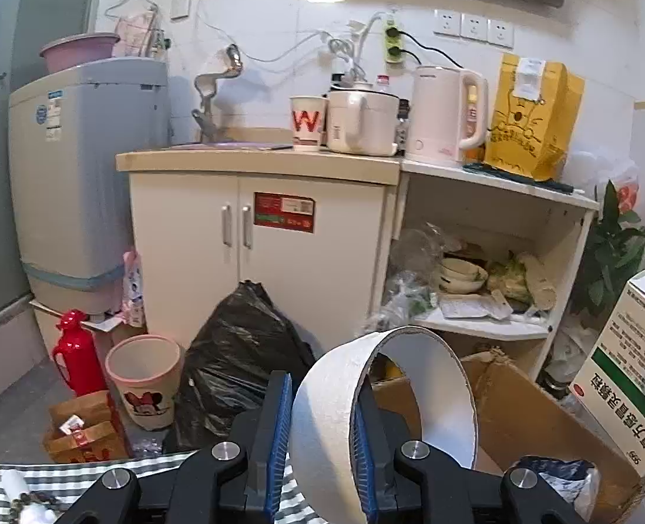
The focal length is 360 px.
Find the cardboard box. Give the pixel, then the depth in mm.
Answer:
(536, 415), 352 mm

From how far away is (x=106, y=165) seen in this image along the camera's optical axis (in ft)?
2.911

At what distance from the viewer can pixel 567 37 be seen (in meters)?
0.804

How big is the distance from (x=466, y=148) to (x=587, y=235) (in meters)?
0.404

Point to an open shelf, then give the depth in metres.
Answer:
(484, 269), 0.996 metres

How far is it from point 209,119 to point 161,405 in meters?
0.885

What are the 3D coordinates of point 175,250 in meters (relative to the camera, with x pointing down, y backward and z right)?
(-0.035, -0.917, -0.391)

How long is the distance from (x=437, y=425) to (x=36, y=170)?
3.932ft

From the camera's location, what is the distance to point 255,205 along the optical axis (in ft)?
2.690

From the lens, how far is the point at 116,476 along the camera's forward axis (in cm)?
5.8

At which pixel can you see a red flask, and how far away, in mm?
(75,353), 848 mm

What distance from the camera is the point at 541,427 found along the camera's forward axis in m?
0.343

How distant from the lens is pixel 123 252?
1.003 metres

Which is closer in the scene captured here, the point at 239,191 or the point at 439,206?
the point at 239,191

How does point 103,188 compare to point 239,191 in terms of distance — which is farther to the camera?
point 103,188

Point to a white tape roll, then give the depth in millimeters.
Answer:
(325, 415), 101 millimeters

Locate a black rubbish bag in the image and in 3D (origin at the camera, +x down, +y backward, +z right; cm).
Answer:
(237, 358), at (22.2, -80.8, -20.0)

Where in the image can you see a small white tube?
(28, 511)

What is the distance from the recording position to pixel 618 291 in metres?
0.744

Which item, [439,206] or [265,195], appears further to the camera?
[439,206]

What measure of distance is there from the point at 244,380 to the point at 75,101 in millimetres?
861

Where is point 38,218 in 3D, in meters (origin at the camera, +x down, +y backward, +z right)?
(-0.161, -0.888, -0.899)

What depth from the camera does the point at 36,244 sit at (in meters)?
0.929
